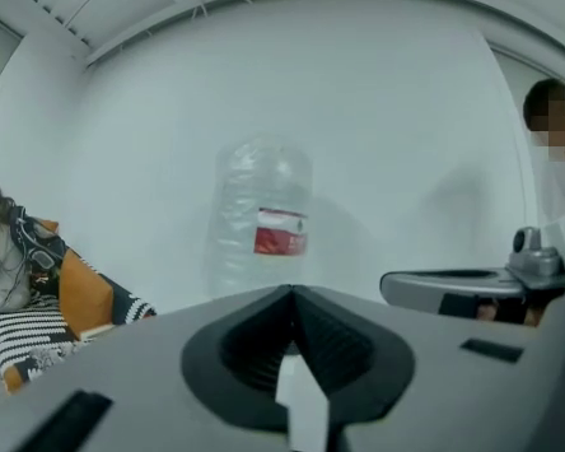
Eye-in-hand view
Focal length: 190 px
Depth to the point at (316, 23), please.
About 28.3 inches.

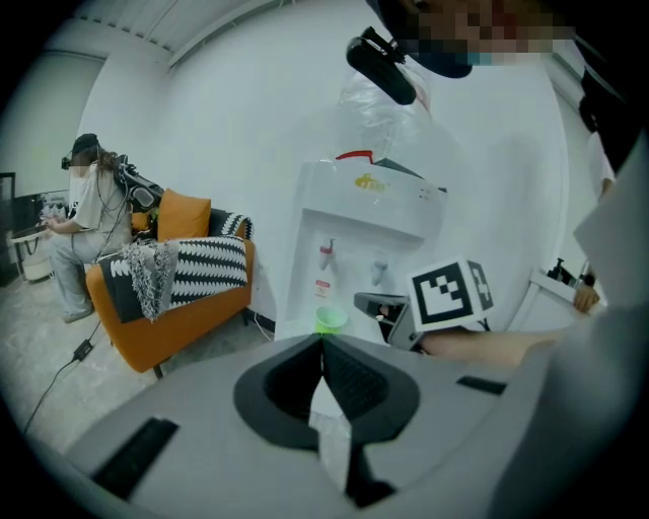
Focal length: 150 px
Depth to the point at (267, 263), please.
About 30.3 inches.

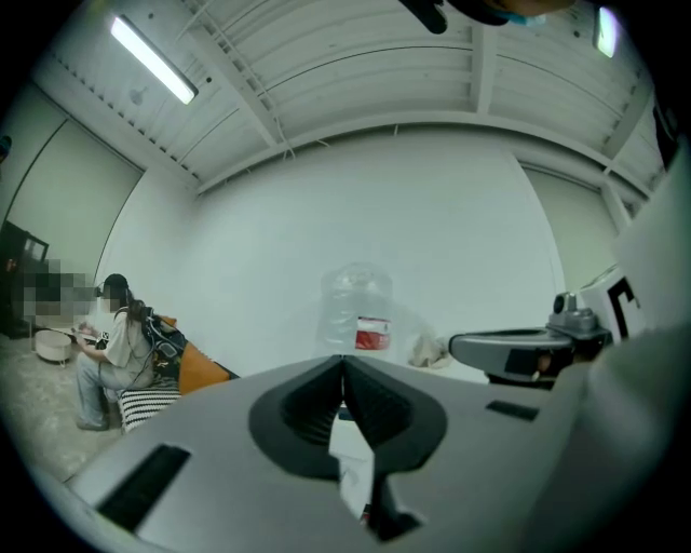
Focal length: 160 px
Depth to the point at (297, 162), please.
About 56.8 inches.

